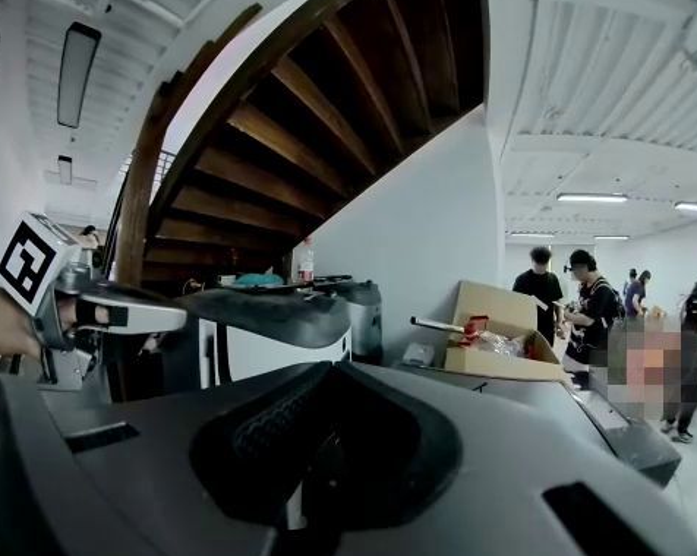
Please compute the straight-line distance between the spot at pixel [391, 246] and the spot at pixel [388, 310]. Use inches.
20.1 in

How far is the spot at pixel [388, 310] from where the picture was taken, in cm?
174.9 cm

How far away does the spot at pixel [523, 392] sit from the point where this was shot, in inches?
20.8 in

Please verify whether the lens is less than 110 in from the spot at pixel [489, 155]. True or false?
True

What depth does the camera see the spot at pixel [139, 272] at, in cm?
98.0 cm

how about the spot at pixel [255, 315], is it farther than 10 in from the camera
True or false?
True

